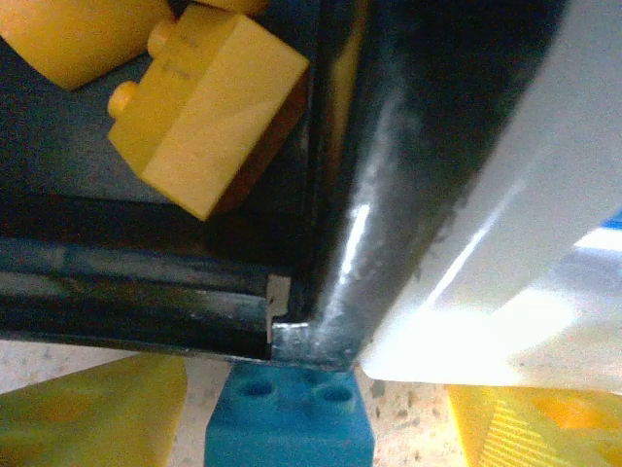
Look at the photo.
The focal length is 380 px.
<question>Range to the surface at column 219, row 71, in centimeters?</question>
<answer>6.6cm</answer>
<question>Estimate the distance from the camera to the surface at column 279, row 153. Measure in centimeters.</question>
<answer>9.0cm</answer>
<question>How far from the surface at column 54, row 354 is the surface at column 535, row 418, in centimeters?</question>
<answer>11.1cm</answer>
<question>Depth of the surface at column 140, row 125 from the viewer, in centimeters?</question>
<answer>7.2cm</answer>
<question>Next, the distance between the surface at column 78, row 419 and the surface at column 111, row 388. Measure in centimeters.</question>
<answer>1.0cm</answer>
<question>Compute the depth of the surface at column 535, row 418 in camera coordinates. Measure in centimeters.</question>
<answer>6.1cm</answer>
